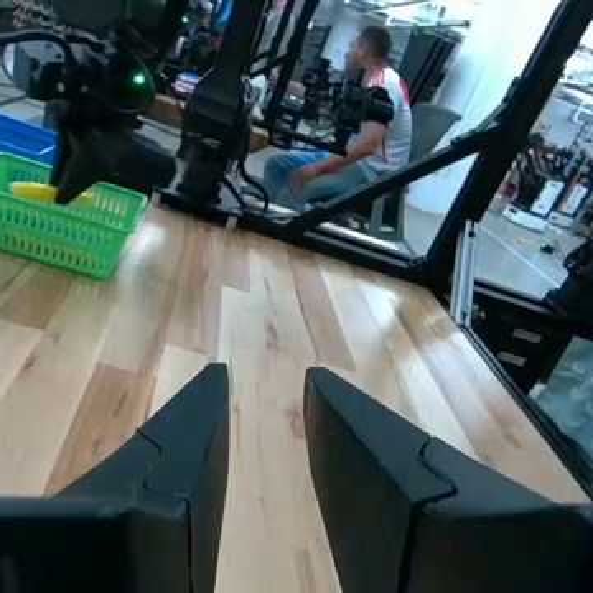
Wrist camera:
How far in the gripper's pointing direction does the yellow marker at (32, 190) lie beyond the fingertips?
Estimated 39.1 centimeters.
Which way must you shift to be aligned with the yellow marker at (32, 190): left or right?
Left, I think.
